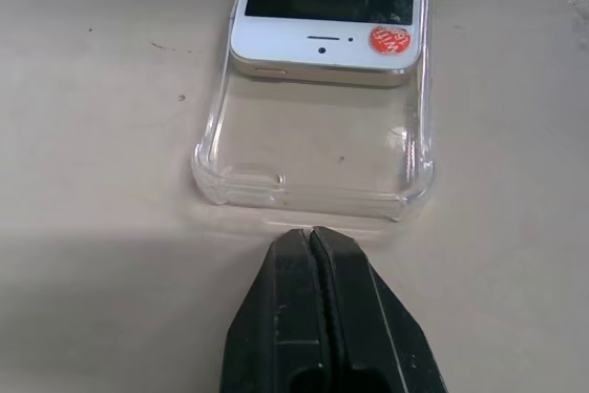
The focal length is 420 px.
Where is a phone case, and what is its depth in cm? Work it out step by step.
Location: (286, 145)
Endpoints: (212, 103), (430, 97)
Size in the image = √((430 − 212)² + (103 − 97)²) = 218 px
True size ≈ 6.1 cm
Distance = focal length × true size / size in the image = 420 × 6.1 / 218 = 11.8 cm
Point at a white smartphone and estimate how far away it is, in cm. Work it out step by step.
Location: (339, 27)
Endpoints: (232, 29), (422, 29)
Size in the image = 422 − 232 = 190 px
True size ≈ 5.4 cm
Distance = focal length × true size / size in the image = 420 × 5.4 / 190 = 11.9 cm
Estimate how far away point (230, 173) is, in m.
0.110
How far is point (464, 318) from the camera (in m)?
0.094
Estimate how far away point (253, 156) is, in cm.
11.1
